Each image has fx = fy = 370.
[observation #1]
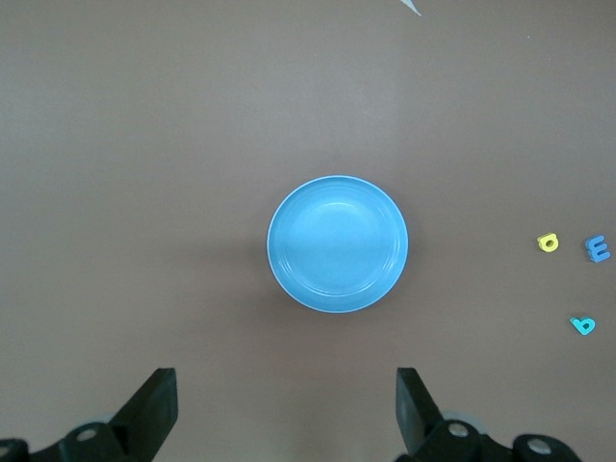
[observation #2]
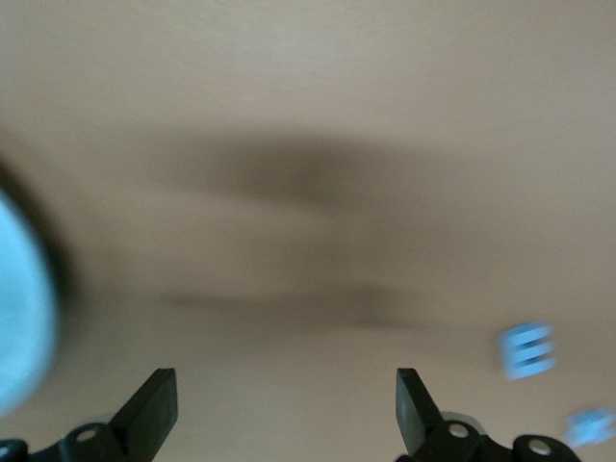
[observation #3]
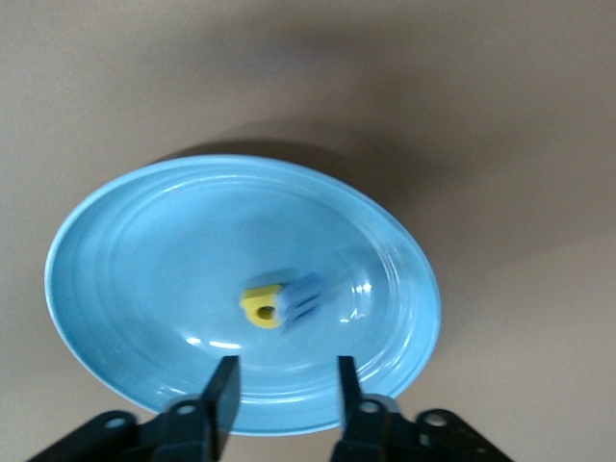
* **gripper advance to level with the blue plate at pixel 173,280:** 4 centimeters
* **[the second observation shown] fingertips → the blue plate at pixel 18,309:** 16 centimeters
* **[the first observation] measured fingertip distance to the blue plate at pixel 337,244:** 38 centimeters
